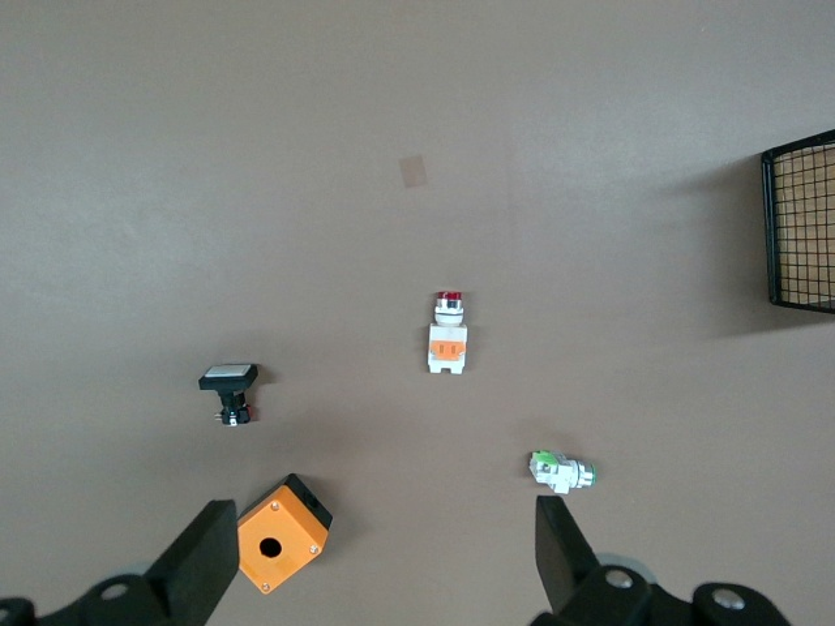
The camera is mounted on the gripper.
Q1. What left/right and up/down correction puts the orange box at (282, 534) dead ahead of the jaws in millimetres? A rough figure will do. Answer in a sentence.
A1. 125 mm left and 175 mm down should do it.

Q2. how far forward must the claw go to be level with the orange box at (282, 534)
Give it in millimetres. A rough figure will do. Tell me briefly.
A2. Approximately 310 mm.

